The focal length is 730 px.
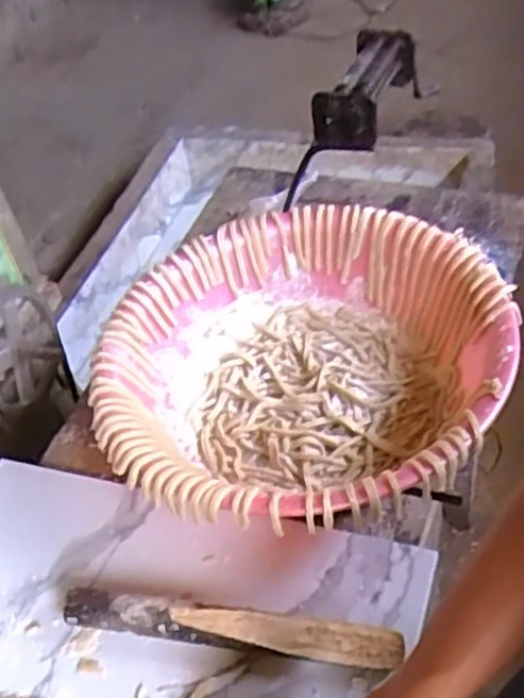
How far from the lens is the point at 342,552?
0.681 metres

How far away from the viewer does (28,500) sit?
2.610 feet

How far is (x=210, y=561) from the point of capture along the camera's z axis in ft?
2.305

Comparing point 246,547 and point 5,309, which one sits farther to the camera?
point 5,309

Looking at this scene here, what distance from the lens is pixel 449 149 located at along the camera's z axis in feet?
7.480

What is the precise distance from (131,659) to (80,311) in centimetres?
161.7

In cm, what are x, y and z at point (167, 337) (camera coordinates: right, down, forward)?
(-10.7, -1.1, 85.9)

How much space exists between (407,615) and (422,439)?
0.657 ft

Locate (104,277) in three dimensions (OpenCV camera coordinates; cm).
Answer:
(-45.1, -20.1, 220.2)

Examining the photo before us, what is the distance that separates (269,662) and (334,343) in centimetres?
38.4

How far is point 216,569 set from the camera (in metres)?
0.696

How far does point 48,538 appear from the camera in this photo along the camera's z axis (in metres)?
0.752

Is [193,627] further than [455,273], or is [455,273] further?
[455,273]

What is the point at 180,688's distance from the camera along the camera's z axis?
2.019 ft

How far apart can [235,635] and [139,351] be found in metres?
0.338

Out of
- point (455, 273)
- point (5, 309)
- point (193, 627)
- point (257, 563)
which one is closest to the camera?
point (193, 627)

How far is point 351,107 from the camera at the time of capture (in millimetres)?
793

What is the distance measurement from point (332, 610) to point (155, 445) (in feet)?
0.745

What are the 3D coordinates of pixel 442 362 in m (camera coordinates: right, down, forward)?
(0.201, 0.015, 0.804)

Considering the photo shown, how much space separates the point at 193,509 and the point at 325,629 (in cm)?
15.5

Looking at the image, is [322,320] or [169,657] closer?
[169,657]

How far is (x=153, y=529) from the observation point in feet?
2.425

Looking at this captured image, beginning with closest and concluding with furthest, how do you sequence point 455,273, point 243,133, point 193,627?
point 193,627
point 455,273
point 243,133
